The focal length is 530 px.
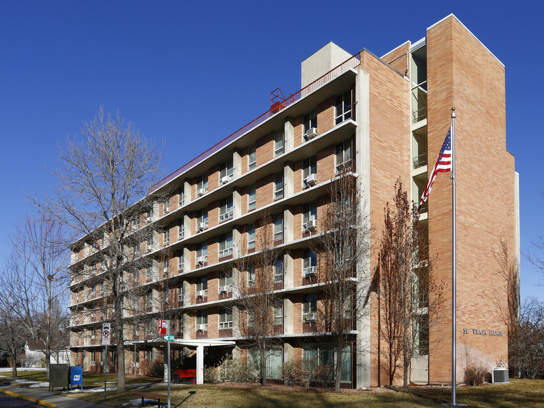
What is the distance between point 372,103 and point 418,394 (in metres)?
16.2

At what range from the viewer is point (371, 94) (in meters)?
30.8

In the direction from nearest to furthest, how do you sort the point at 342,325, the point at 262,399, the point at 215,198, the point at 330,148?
the point at 262,399, the point at 342,325, the point at 330,148, the point at 215,198

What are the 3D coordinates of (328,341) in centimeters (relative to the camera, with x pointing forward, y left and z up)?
(2963, -322, -777)

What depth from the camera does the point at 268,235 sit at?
35111 mm

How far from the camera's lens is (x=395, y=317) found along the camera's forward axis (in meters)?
28.3

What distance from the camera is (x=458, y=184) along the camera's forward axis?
102 feet

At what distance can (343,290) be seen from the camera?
89.2ft

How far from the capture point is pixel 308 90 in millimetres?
36261

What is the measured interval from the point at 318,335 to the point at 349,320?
298 centimetres

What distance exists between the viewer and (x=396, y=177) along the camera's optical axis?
31.9m

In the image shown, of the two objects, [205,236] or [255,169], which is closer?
[255,169]

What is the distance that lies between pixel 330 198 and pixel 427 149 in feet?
23.7

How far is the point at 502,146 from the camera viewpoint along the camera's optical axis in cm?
3599

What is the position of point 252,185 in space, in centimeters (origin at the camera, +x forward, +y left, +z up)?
(3939, 146, 142)

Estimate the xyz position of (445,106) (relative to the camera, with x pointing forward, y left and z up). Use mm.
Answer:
(31484, -10459, 5906)

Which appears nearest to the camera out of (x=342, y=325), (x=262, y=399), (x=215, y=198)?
(x=262, y=399)

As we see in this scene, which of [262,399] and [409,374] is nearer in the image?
[262,399]

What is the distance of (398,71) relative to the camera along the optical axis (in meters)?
34.2

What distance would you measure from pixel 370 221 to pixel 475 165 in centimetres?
873

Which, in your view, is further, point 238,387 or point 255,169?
point 255,169

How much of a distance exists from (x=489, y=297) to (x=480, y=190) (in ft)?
21.9

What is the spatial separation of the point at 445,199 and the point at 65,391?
972 inches
